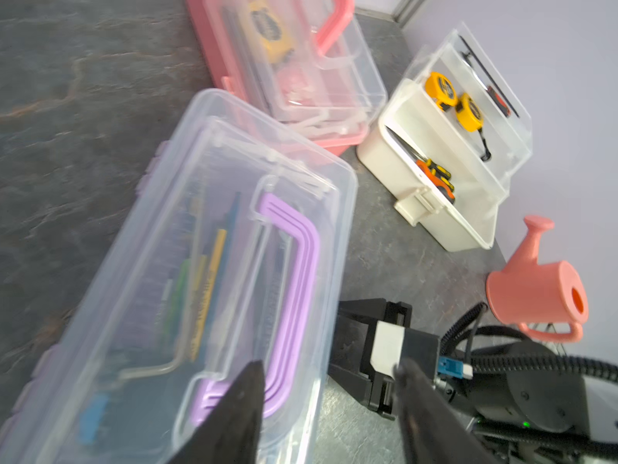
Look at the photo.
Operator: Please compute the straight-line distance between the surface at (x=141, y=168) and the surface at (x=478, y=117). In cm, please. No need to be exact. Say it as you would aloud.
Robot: fifty-one centimetres
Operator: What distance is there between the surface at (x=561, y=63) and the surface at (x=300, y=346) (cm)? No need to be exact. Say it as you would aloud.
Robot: sixty-five centimetres
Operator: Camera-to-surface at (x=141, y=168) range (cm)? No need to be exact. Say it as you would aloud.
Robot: twenty-seven centimetres
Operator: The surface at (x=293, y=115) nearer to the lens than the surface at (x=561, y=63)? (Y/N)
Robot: Y
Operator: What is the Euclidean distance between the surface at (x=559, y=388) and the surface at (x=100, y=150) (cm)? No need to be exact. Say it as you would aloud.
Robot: forty-three centimetres
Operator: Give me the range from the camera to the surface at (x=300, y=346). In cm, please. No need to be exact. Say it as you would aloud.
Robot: eighteen centimetres
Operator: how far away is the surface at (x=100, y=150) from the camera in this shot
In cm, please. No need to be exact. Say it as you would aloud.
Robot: twenty-six centimetres
